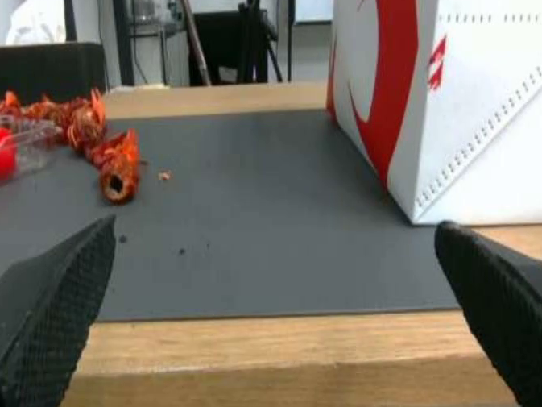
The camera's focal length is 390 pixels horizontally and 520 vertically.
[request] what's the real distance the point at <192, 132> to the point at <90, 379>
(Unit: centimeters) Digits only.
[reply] 33.5
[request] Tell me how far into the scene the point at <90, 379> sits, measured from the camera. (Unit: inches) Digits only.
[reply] 6.2
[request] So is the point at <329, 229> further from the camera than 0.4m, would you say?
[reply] no
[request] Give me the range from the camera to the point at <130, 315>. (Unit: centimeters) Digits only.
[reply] 18.8
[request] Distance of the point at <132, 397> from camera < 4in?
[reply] no
